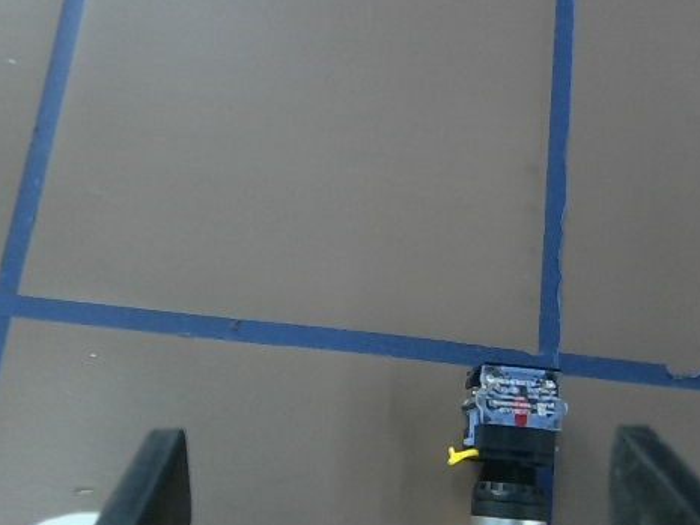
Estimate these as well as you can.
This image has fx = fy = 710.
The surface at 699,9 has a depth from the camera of 359 millimeters.
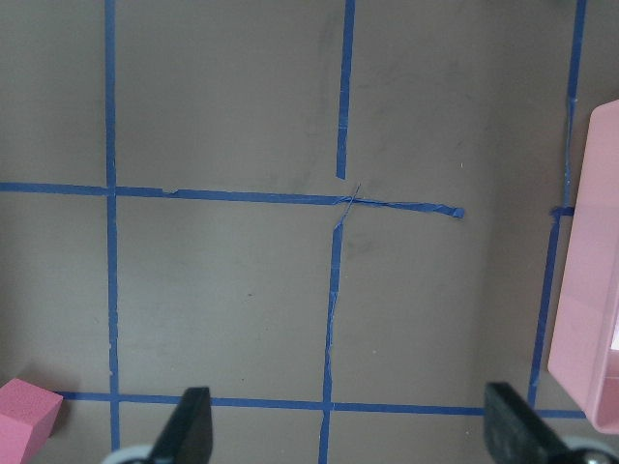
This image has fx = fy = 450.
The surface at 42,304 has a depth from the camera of 493 millimeters.
